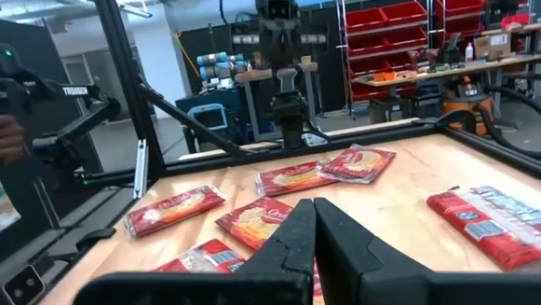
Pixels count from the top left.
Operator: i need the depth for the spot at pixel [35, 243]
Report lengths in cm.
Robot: 242.2 cm
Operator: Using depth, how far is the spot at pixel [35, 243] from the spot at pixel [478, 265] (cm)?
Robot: 302.3 cm
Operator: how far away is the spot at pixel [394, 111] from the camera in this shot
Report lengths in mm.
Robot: 2840 mm
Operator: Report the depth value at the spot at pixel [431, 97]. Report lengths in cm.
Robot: 286.1 cm
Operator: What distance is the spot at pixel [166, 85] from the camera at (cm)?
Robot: 523.3 cm
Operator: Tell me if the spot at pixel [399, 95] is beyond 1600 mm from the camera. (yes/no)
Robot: Yes
